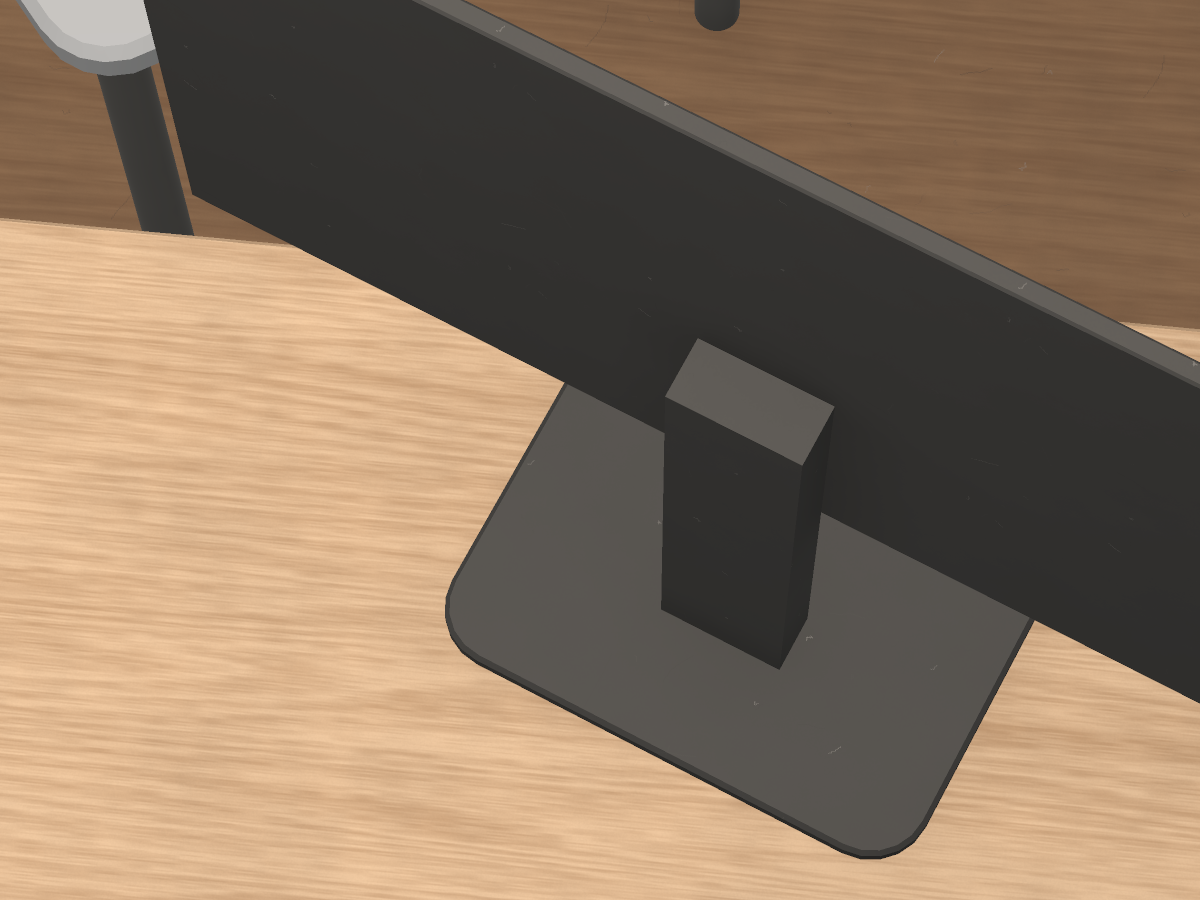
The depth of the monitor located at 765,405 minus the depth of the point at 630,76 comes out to -1.2 metres.
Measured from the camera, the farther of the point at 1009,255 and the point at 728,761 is the point at 1009,255.
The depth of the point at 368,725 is 1.9 metres.
